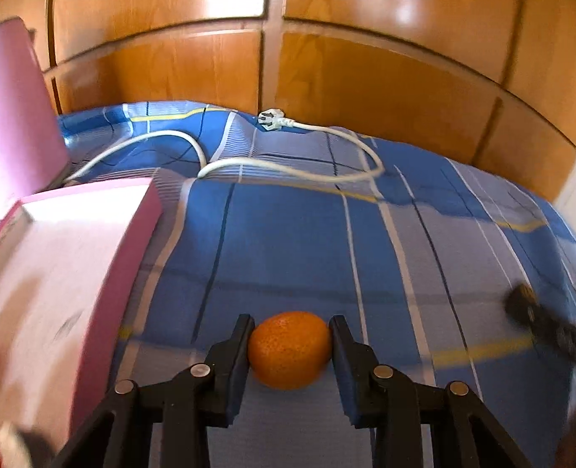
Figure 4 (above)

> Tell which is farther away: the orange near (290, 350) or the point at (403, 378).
The orange near (290, 350)
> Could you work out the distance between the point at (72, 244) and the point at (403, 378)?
23.1 cm
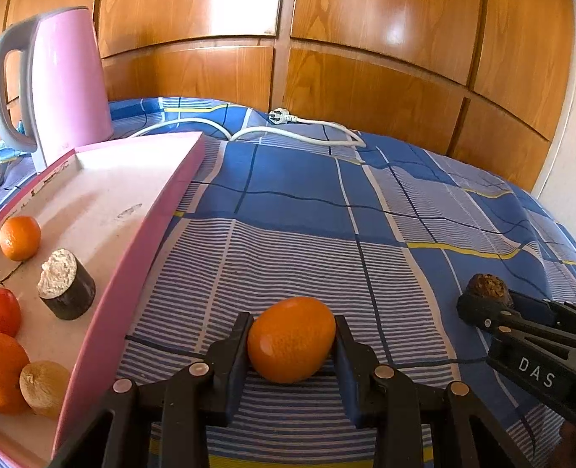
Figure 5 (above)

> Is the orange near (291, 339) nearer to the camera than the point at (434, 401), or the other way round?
The point at (434, 401)
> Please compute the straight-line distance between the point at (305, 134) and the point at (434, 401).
35.4 cm
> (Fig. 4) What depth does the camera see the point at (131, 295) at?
13.6 cm
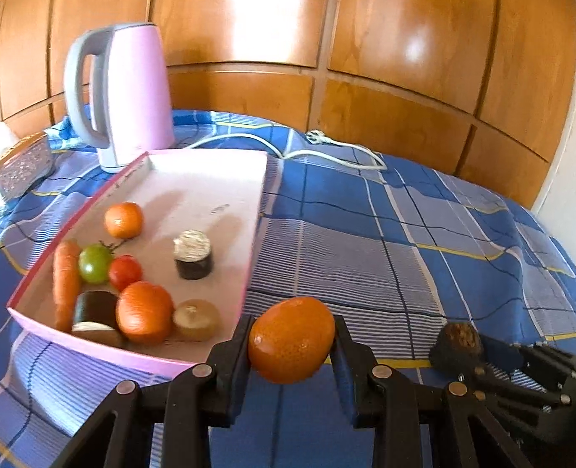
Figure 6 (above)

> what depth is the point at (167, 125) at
36.7 cm
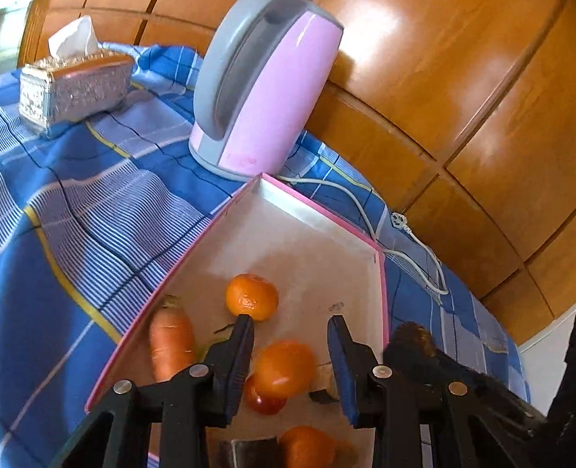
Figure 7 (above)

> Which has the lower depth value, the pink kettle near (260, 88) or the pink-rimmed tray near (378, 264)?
The pink kettle
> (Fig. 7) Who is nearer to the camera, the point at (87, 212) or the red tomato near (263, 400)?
The red tomato near (263, 400)
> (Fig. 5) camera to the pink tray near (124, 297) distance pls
10.0 cm
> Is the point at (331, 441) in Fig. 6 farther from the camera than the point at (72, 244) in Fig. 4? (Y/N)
N
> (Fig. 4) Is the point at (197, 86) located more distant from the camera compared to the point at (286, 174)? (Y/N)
Y
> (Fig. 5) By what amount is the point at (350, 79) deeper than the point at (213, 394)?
33.3 cm
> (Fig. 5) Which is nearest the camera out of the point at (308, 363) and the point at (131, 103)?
The point at (308, 363)
